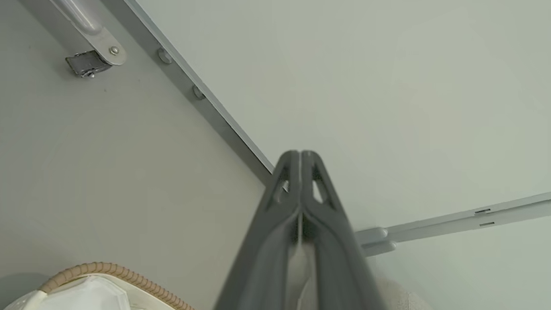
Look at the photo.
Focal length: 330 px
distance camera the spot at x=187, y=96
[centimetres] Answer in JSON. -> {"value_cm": 74.6}
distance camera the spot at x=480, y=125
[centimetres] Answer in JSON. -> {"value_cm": 60.9}
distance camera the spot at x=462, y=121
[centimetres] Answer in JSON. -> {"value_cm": 61.2}
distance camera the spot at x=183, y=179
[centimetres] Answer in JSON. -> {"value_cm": 66.6}
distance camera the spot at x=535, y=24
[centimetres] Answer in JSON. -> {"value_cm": 46.4}
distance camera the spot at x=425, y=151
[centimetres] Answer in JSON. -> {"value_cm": 67.8}
